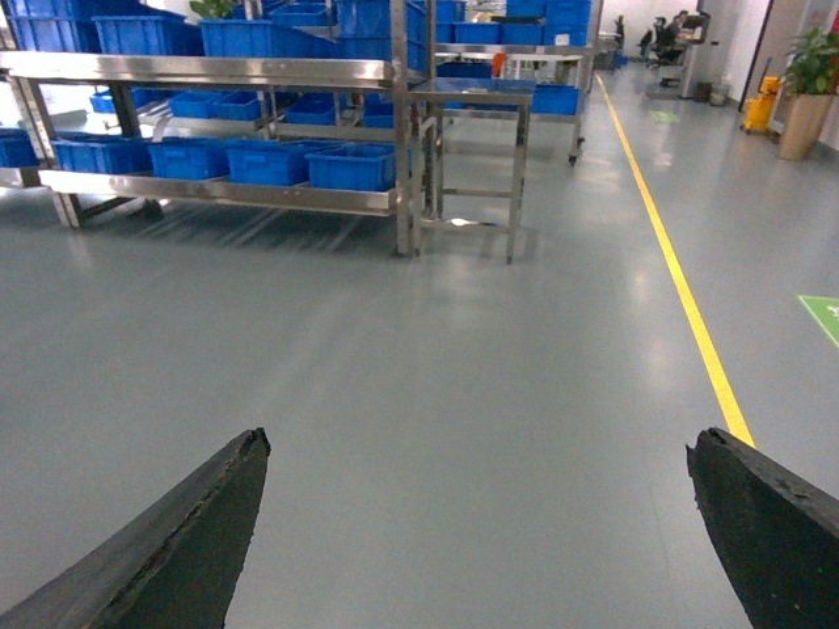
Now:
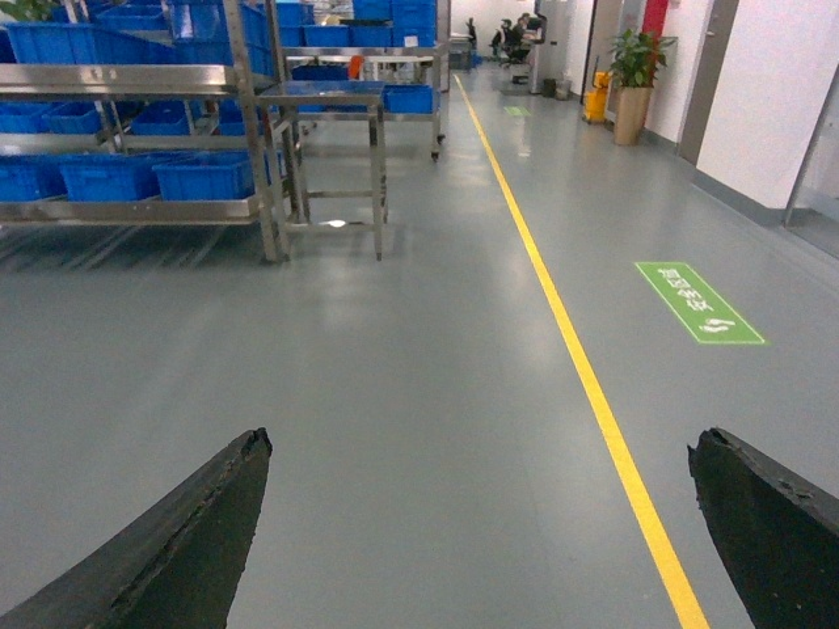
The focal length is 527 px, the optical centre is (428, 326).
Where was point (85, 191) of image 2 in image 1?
[245, 174]
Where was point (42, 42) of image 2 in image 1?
[228, 37]
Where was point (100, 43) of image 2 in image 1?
[275, 38]
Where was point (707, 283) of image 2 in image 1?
out of view
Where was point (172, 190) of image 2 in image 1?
[320, 178]
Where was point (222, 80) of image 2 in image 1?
[380, 75]
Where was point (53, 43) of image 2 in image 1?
[237, 38]
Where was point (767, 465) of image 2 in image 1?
on the gripper
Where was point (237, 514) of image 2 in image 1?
on the gripper
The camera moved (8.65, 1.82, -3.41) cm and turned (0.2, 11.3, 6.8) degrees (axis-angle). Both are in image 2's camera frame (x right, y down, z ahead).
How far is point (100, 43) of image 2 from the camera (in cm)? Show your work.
Same point in image 1: (275, 38)
Lens distortion: small
Without the rotation = (275, 38) rotated by (-0.2, -11.3, -6.8) degrees = (117, 43)
Disparity in x = 117 - 100 = 17 px
Pixels from centre = 117 - 428 = -311 px
Depth = (focal length * move right - pixels from centre * move ahead) / disparity = (527 * 8.65 - (-311) * (-3.41)) / 17 = (4558.55 - 1060.51) / 17 = 3498.04 / 17 = 205.8 cm
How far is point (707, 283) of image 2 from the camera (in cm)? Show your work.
Same point in image 1: out of view, so can't triangulate
Estimated depth: about 247.3 cm
